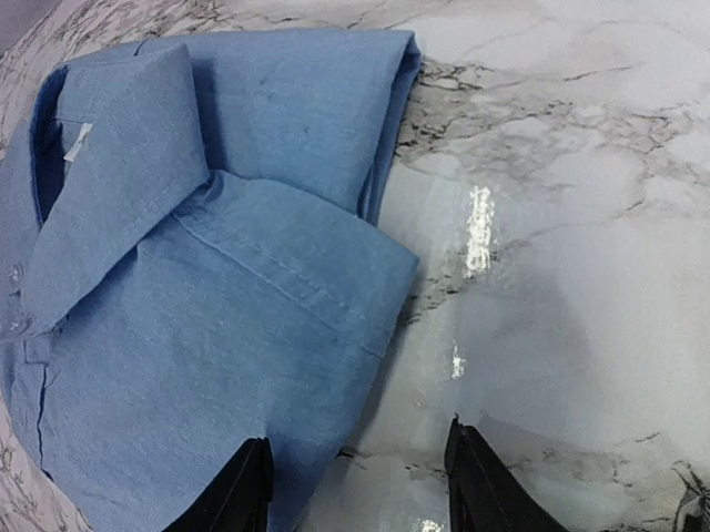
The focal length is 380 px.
(1) Identify whichever of the surface at (604, 39) and the surface at (99, 79) lies farther from the camera. Reply in plain English.
Solution: The more distant is the surface at (99, 79).
(2) What's the difference between how far the surface at (345, 205) is and how far the surface at (488, 468) is from the camera? Reply in plain English.
Solution: 2.9 cm more distance.
(3) Along the viewing direction, how far away is the surface at (139, 510)? Reply in plain English.
Solution: Around 10.5 cm.
(4) Please report the distance between the lens and the surface at (206, 394). Reply in plain English.
Solution: Maybe 9.6 cm.
(5) Is the surface at (103, 180) less than 6.3 cm away from where the picture was taken?
Solution: No
